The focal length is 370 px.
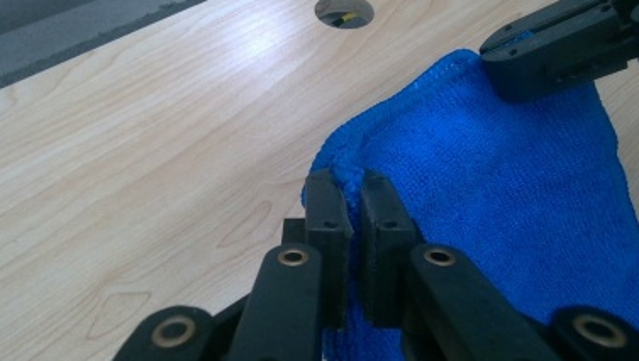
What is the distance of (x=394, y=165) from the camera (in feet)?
0.375

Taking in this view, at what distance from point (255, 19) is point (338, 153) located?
0.763 ft

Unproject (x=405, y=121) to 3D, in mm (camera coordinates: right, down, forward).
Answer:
(29, -20, 124)

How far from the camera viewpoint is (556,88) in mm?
133

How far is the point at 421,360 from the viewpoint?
0.221 feet

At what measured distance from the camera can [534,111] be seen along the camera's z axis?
5.59 inches

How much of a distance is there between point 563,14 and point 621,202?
7.7 cm

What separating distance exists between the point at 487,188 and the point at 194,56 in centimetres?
22.0

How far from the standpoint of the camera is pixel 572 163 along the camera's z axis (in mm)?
143

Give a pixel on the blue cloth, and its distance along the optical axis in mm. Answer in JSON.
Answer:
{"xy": [499, 204], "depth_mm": 139}

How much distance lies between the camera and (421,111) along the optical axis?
0.128 metres

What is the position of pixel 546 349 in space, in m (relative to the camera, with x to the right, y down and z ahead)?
(0.030, 0.023, 0.050)

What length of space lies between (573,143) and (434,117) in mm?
59

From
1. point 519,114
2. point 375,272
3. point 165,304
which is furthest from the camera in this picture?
point 165,304

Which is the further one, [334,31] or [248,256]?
[334,31]

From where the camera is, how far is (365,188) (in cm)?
9.3

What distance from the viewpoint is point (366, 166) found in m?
0.108

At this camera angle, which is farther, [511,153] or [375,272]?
[511,153]
